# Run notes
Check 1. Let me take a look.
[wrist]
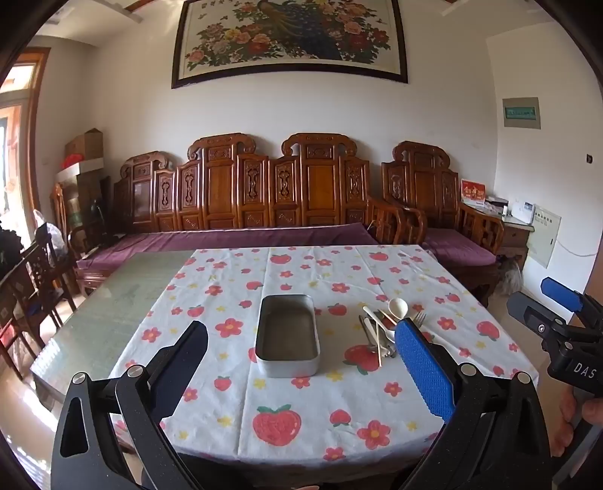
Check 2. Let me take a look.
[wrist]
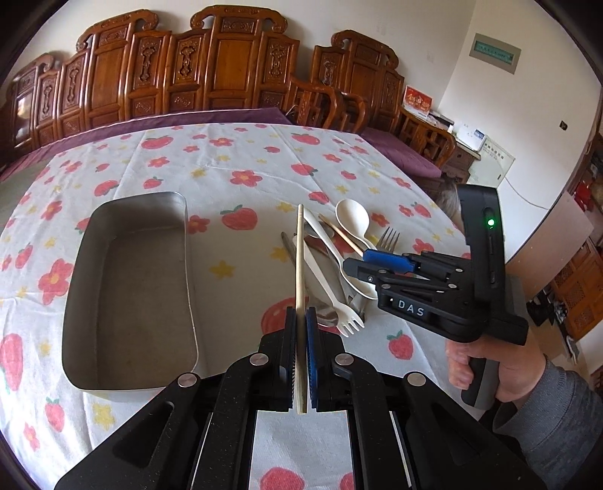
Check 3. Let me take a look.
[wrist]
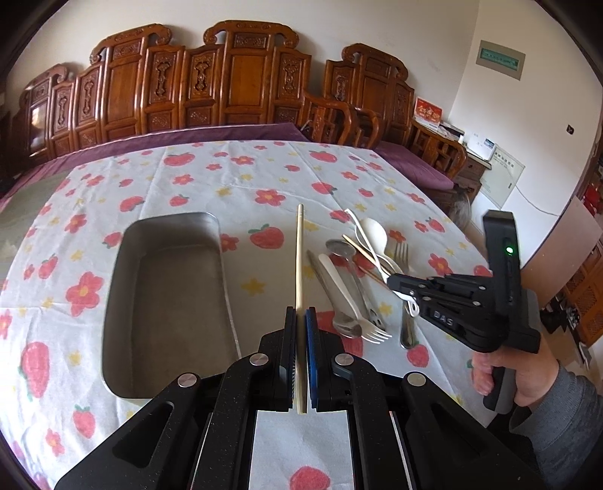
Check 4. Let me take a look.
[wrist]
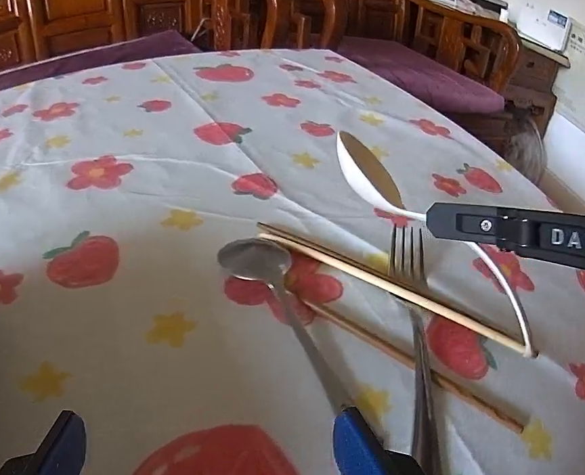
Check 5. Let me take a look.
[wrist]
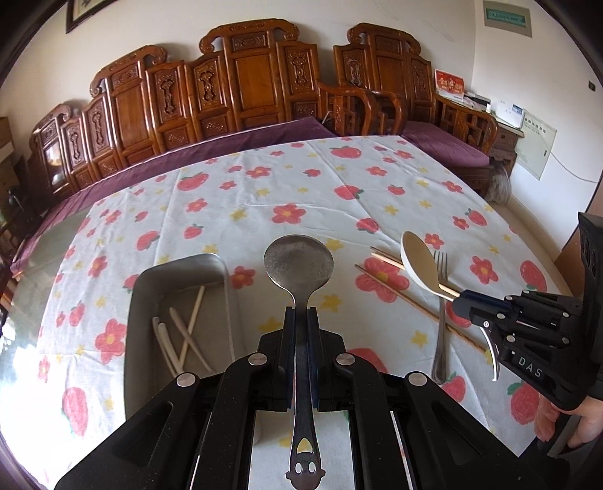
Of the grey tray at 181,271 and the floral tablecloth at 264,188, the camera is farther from the floral tablecloth.
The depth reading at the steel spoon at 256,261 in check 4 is 25.4 cm.
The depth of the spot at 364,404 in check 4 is 19.5 cm.
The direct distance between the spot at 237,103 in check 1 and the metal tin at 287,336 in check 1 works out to 158.7 cm.
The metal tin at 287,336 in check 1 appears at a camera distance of 50.7 cm.
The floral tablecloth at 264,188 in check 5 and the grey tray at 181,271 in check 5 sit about 24.4 cm from each other.
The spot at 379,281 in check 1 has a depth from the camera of 71.9 cm.
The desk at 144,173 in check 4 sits 32.0 cm from the camera.
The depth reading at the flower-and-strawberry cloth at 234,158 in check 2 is 41.2 cm.
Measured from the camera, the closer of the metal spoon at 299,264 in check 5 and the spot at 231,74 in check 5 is the metal spoon at 299,264 in check 5.
